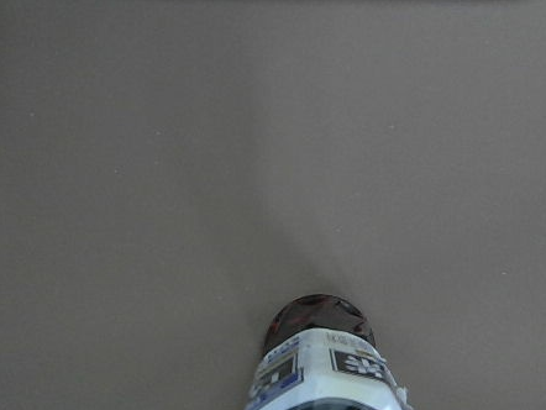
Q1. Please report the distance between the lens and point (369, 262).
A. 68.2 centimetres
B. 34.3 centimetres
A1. B

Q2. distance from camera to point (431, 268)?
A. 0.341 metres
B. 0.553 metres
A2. A

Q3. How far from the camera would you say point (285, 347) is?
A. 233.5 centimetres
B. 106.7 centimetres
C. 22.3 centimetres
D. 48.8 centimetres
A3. C

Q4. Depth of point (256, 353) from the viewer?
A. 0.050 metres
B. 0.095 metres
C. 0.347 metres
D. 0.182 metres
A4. C

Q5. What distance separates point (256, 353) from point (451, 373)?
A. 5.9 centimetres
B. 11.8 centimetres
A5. B

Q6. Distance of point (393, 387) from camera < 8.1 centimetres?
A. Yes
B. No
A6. B

